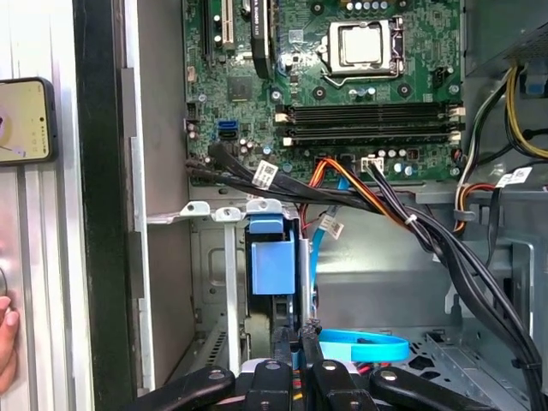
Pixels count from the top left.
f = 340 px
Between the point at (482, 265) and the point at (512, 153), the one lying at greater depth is the point at (512, 153).
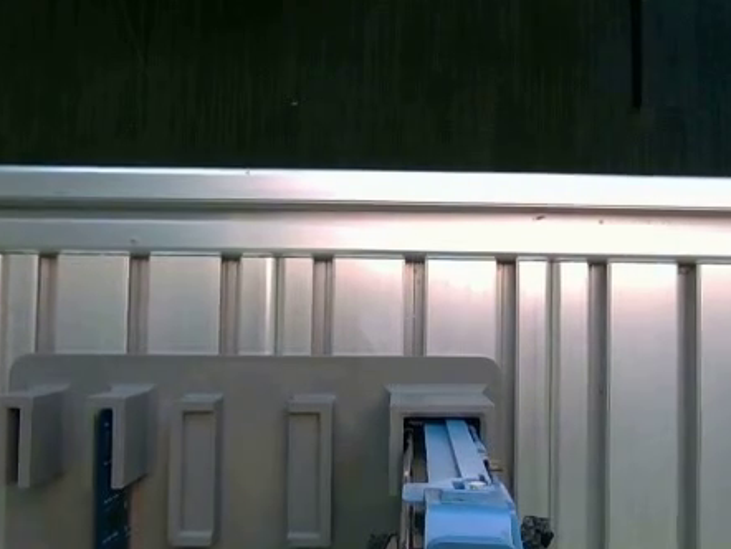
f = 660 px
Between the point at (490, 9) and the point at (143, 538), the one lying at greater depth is the point at (490, 9).
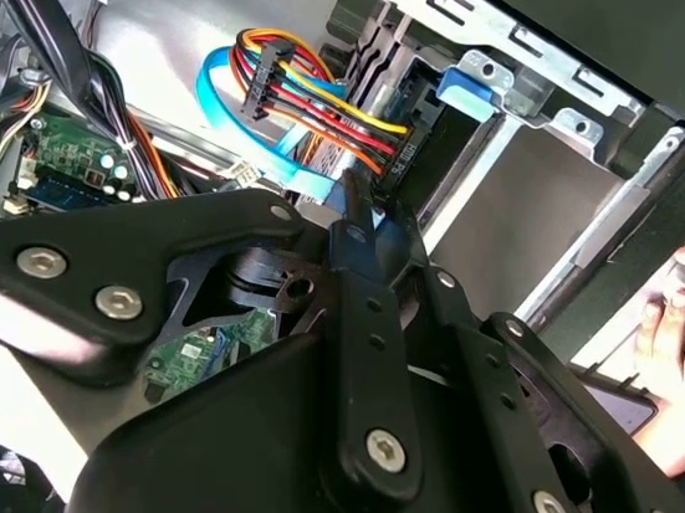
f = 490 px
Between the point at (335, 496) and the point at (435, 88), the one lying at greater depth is the point at (435, 88).
